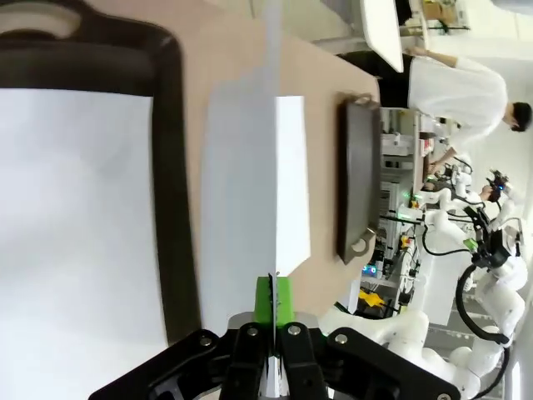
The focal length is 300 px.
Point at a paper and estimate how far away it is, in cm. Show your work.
Position in the image: (293, 233)
Edges: (293, 270), (294, 97)
Size in pixels = √((294 − 293)² + (270 − 97)²) = 173 px
True size ≈ 30.1 cm
Distance from the camera = focal length × true size / size in pixels = 300 × 30.1 / 173 = 52.2 cm
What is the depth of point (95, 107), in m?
0.210
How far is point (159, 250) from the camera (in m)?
0.284
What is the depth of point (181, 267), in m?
0.300
